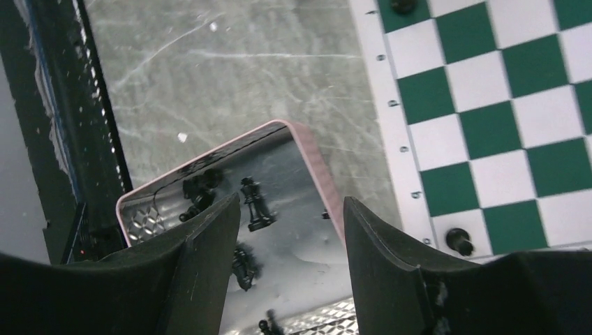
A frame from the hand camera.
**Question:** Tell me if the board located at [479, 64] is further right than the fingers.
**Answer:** Yes.

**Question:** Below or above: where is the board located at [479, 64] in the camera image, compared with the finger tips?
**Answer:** Above.

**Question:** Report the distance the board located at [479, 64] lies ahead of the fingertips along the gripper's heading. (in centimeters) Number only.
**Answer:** 11.9

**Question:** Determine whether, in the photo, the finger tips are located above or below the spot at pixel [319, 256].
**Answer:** Above.

